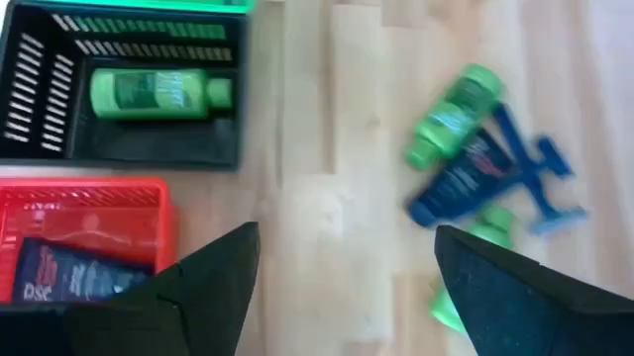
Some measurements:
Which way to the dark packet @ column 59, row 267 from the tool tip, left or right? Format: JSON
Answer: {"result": "left"}
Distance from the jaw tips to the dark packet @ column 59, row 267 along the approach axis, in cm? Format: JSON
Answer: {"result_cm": 8.5}
